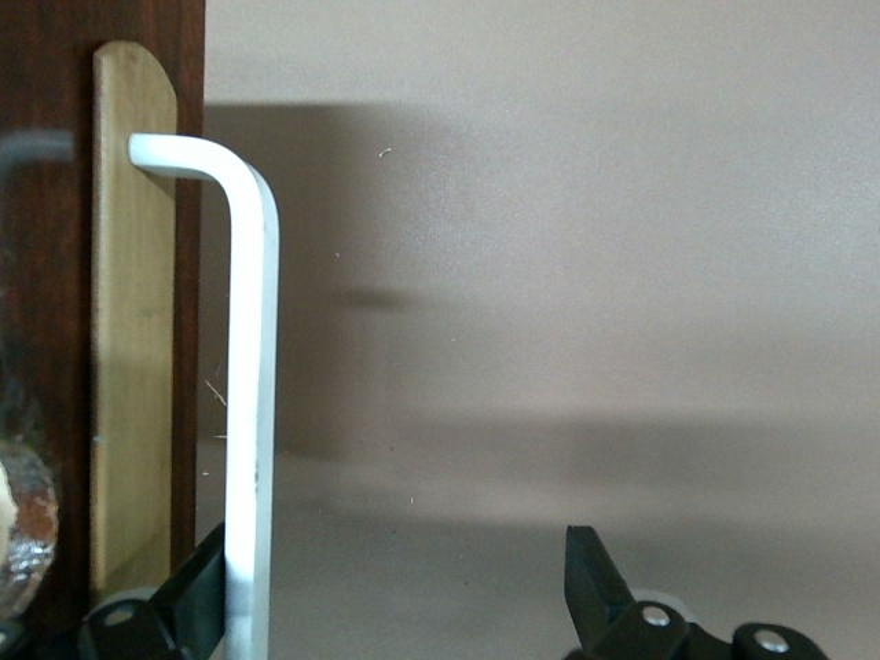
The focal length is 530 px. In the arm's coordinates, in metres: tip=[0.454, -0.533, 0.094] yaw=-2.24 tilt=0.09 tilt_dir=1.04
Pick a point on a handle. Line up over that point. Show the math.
Handle: pixel (250, 414)
Where the gripper would land: (443, 438)
Error right in the image: about -0.029 m
Error up in the image: about 0.050 m
Image right, in the arm's axes = (cos(yaw), sin(yaw)) = (cos(-2.24), sin(-2.24)) = (-0.620, -0.784)
Image up, in the arm's axes = (-sin(yaw), cos(yaw)) = (0.784, -0.620)
Move = error right * image right + error up * image up = -0.029 * (-0.620, -0.784) + 0.050 * (0.784, -0.620) = (0.057, -0.008) m
Goal = tip + move = (0.454, -0.533) + (0.057, -0.008) = (0.511, -0.541) m
Length of the move = sqrt(0.057^2 + (-0.008)^2) = 0.058 m
Lined up before the move (within 0.02 m)? 0.058 >= 0.02, so no
